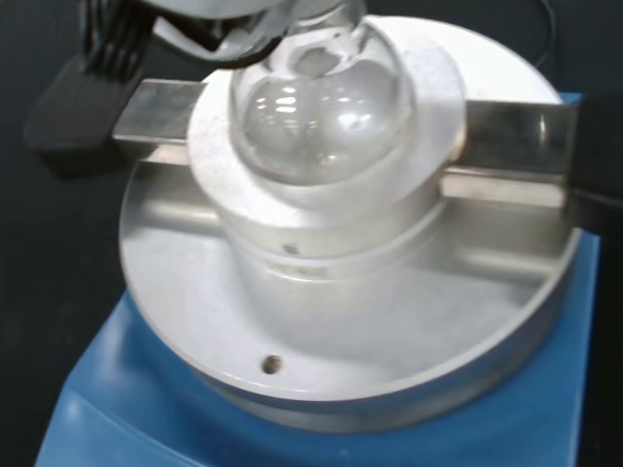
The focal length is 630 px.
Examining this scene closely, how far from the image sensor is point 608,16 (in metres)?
0.337

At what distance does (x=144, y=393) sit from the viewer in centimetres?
20.6

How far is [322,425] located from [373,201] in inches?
2.65

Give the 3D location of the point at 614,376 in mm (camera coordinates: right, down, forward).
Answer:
(113, 53, 237)

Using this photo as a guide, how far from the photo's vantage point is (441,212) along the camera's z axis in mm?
174

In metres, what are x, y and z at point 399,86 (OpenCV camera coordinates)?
(0.023, -0.039, 0.166)

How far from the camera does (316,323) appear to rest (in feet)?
0.566

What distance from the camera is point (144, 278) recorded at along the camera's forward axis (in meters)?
0.191

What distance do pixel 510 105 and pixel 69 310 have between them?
0.744 ft

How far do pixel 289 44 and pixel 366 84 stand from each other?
0.022 m

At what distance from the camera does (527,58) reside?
0.332m

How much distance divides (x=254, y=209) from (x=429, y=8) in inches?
9.87

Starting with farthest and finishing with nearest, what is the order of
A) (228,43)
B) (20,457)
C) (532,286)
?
(20,457)
(532,286)
(228,43)

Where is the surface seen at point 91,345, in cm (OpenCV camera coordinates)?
(-7.6, 3.9, 22.1)

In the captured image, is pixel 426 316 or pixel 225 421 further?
pixel 225 421

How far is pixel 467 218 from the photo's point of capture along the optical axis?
178 mm

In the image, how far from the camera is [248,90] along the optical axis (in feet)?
0.558

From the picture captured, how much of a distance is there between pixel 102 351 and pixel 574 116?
0.544 ft

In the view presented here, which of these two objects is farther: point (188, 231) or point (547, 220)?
point (188, 231)

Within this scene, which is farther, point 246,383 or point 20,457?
point 20,457

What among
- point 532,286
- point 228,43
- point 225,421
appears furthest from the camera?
point 225,421

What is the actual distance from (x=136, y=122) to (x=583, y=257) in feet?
0.485

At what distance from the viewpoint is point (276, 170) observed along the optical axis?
0.168 metres
